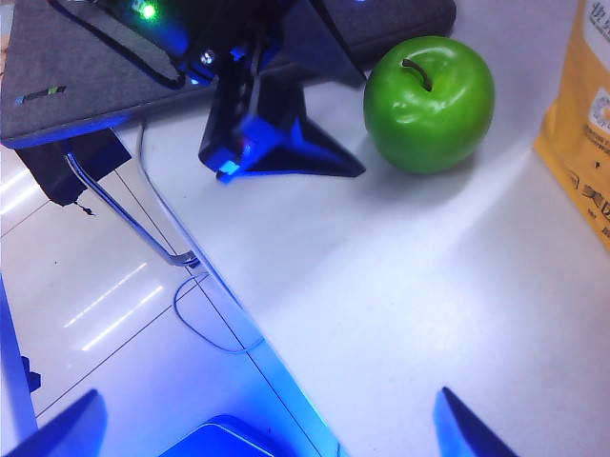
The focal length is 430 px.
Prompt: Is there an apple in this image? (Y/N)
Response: Y.

